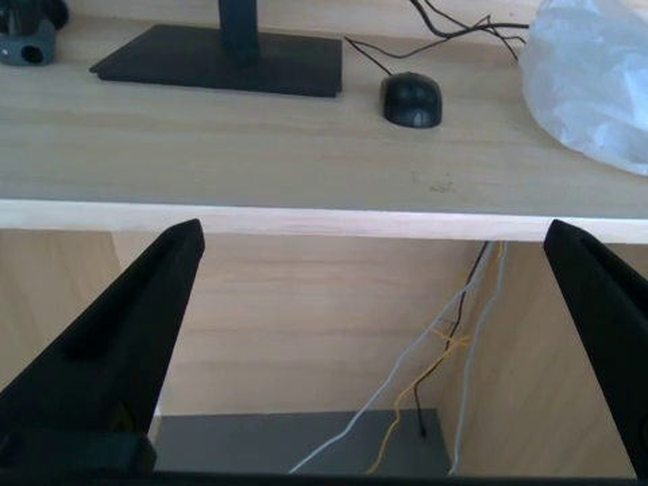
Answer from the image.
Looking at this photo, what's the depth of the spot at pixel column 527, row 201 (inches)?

10.8 inches

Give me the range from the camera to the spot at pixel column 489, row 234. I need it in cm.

26.4 centimetres

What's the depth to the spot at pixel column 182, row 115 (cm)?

35.8 centimetres

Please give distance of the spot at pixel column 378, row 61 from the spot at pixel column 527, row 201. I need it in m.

0.334 metres

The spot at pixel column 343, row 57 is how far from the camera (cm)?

53.8 centimetres

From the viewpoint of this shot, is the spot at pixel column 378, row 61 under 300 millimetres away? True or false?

false

